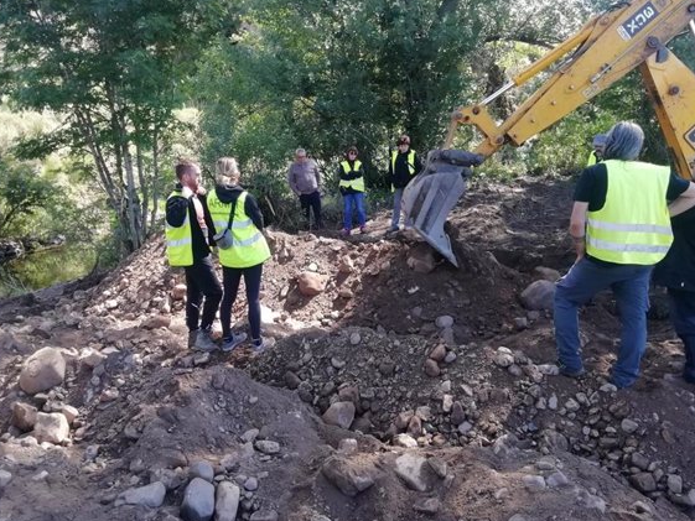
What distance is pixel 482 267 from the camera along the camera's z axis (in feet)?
20.6

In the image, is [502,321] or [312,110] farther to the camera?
[312,110]

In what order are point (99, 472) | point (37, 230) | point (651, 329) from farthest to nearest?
1. point (37, 230)
2. point (651, 329)
3. point (99, 472)

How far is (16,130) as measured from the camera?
17579mm

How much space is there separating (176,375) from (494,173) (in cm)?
1063

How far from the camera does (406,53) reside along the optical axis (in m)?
12.2

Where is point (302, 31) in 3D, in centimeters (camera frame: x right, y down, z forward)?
(-89, -453, 1260)

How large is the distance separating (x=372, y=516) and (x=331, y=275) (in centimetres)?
417

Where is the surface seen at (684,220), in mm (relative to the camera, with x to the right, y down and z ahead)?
(2332, -273, 4465)

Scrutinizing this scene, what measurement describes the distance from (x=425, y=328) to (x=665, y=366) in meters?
1.98

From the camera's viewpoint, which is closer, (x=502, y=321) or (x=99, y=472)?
(x=99, y=472)

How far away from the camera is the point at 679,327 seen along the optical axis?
4561 millimetres

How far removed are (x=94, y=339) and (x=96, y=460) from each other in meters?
2.27

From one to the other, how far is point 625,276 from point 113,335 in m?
4.51

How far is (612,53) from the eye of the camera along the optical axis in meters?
5.77

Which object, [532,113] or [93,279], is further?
[93,279]

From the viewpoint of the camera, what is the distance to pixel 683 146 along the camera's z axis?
5.94m

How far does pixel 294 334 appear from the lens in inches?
219

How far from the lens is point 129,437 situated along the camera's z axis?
4.05m

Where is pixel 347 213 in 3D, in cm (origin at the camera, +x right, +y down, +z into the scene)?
(0, -71, 966)

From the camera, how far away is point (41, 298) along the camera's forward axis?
29.6 ft

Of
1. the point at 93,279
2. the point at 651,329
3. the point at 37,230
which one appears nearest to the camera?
the point at 651,329

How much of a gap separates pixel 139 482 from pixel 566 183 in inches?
419
